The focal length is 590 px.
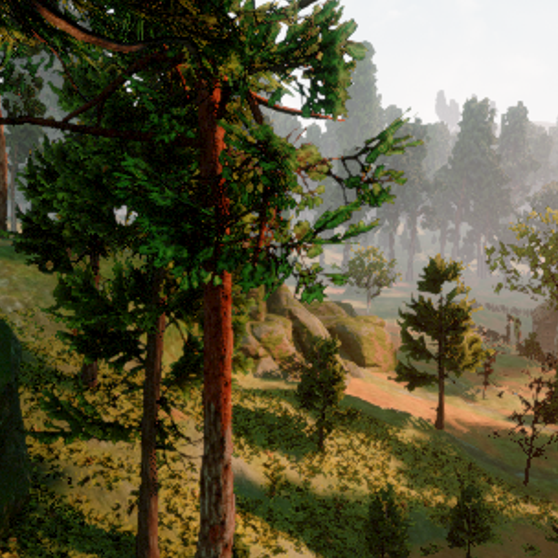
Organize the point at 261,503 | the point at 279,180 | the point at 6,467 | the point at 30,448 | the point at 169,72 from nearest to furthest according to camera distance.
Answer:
the point at 279,180, the point at 169,72, the point at 6,467, the point at 30,448, the point at 261,503

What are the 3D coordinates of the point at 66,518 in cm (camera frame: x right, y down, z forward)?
(-730, 822, 1903)

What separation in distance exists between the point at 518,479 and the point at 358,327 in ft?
66.5

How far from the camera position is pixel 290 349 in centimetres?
4587

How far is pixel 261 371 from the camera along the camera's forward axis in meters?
43.3

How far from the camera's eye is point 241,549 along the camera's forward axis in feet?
47.6

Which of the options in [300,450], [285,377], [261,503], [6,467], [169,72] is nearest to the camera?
[169,72]

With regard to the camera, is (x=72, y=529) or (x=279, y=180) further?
(x=72, y=529)

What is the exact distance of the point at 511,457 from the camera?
41.2 metres

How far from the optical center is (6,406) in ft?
58.1

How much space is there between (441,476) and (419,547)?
23.5 ft

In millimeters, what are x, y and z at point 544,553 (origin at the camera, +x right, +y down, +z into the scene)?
(12536, 13365, 30388)

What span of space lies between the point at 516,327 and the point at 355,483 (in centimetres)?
4847

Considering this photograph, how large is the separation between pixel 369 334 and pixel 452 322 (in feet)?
59.9

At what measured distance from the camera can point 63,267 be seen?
94.4ft

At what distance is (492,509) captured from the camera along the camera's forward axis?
3302 cm

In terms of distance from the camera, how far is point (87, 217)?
19056 millimetres

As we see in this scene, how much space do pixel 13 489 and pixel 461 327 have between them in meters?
28.4

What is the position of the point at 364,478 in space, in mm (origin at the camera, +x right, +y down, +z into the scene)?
(4198, 10409, 31286)

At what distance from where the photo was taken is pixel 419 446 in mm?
37402

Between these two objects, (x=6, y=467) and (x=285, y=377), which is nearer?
(x=6, y=467)

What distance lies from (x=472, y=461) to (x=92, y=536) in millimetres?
26295

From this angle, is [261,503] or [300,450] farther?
[300,450]
